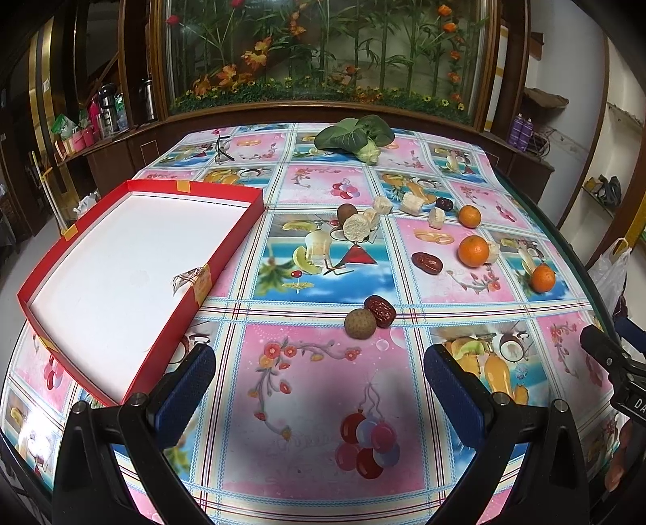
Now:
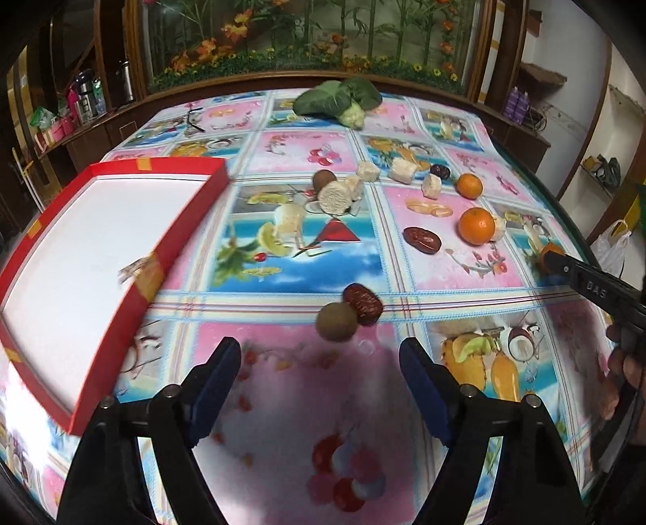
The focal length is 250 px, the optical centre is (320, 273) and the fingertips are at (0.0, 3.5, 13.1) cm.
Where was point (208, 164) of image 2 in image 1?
[246, 193]
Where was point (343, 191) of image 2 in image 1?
[363, 222]
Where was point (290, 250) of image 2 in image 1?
[320, 269]
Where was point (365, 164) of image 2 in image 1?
[380, 199]
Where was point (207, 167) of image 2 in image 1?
[246, 195]
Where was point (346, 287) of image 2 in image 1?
[367, 298]
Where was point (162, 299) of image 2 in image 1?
[211, 304]
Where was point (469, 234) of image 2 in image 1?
[467, 258]
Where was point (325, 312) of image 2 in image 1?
[350, 317]
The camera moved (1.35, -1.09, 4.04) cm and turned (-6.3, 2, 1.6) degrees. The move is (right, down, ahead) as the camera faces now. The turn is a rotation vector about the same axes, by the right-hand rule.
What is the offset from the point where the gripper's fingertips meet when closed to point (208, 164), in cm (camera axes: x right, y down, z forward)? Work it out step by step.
Match in image 1: (246, 193)
Lens distortion: too large to triangulate
Depth by eye ≈ 21.1 cm
Right of the camera ≈ -11.0 cm
Down from the camera ≈ -10.7 cm
From the fingertips = (right, down, depth) - fingertips = (-11.0, -10.7, 21.1) - (0.0, 3.5, 13.1) = (-11.0, -14.2, 8.0) cm
Would the fingertips close on that exact spot? no
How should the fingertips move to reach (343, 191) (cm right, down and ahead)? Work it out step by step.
Match in image 1: (363, 222)
Lens distortion: too large to triangulate
Depth by eye ≈ 18.8 cm
Right of the camera ≈ 1.8 cm
Down from the camera ≈ -6.4 cm
From the fingertips = (right, down, depth) - fingertips = (1.8, -6.4, 18.8) - (0.0, 3.5, 13.1) = (1.8, -9.9, 5.7) cm
Would the fingertips close on that exact spot? no
